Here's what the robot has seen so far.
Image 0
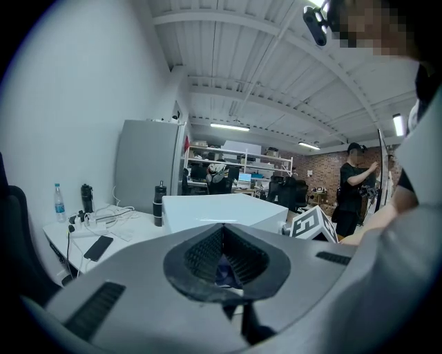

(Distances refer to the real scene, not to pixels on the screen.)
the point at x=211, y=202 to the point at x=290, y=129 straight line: 4.17 meters
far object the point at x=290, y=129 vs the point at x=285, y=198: The point at x=290, y=129
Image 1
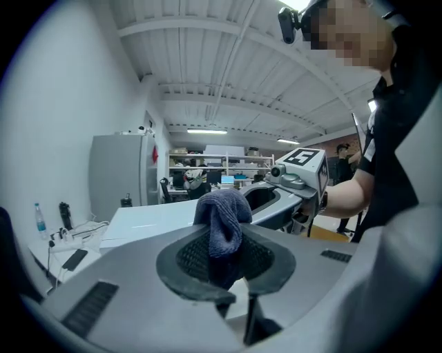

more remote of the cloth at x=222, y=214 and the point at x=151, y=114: The point at x=151, y=114
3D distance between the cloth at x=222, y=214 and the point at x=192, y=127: 3.91 meters
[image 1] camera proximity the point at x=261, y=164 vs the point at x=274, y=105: The point at x=274, y=105
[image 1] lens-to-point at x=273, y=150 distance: 4.55 meters
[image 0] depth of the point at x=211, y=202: 0.41 meters
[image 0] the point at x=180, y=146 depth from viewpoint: 0.79 meters
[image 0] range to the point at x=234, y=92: 1.94 meters
